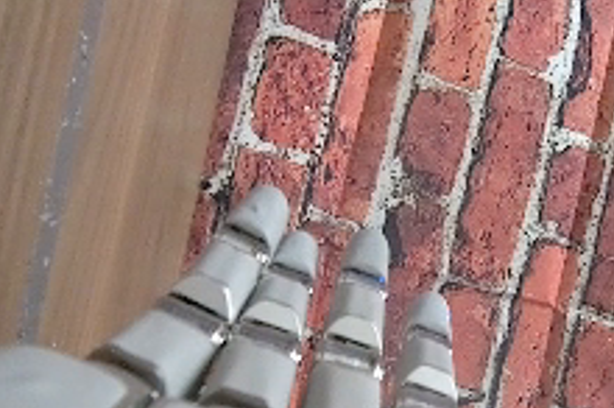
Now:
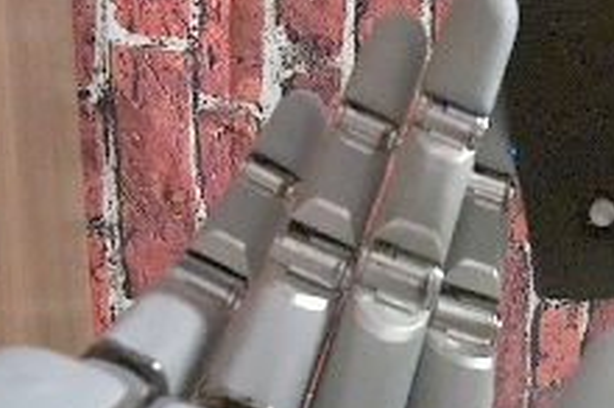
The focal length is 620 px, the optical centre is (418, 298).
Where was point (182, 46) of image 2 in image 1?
[304, 159]
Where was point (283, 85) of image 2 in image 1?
[388, 211]
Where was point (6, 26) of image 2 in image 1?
[144, 117]
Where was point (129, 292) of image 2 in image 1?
hidden
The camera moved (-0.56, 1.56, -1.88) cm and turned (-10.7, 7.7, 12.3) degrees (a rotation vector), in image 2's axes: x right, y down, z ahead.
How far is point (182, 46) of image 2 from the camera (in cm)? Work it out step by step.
Same point in image 1: (304, 159)
Lens distortion: small, but non-square pixels can throw off triangulation
Depth by eye ≈ 50.7 cm
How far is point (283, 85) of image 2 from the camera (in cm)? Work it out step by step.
Same point in image 1: (388, 211)
Lens distortion: small, but non-square pixels can throw off triangulation
Depth by eye ≈ 54.8 cm
